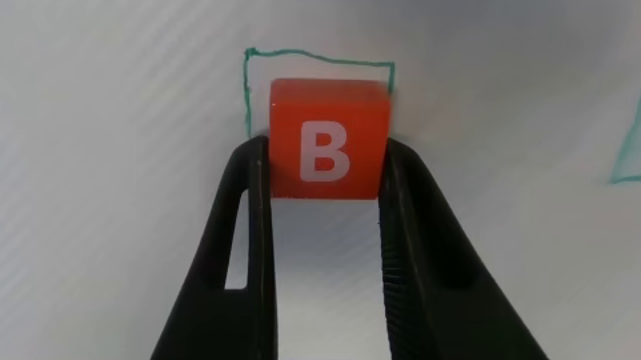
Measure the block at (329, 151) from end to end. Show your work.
Physical size ≈ 3.1 cm
Edge pixels: (329, 80), (329, 197)
Apparent size = 197 - 80 = 117 px
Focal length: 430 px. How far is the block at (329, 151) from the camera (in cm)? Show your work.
Distance = focal length × physical size / apparent size = 430 × 3.1 / 117 = 11.4 cm
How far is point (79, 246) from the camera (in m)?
0.150
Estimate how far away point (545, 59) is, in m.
0.113
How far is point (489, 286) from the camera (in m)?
0.079
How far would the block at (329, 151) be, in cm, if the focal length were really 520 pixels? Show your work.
Distance = focal length × physical size / apparent size = 520 × 3.1 / 117 = 13.8 cm
